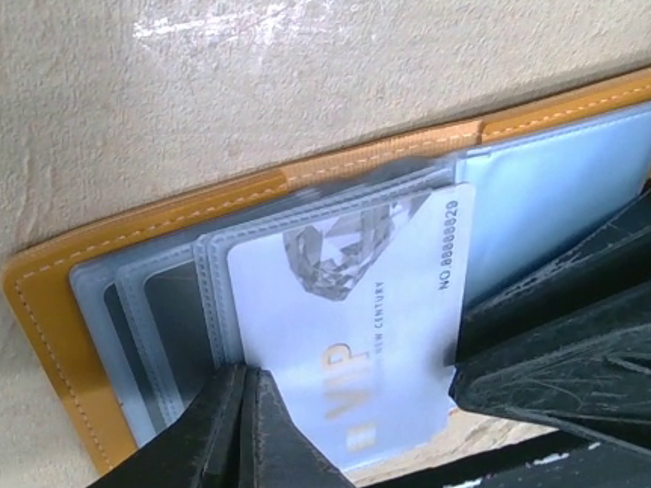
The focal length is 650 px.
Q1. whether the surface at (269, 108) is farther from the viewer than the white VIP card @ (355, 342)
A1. Nope.

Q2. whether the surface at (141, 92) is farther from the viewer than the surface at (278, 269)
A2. Nope.

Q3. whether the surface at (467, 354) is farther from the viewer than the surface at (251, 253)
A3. Yep.

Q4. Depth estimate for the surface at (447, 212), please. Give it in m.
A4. Roughly 0.147 m.

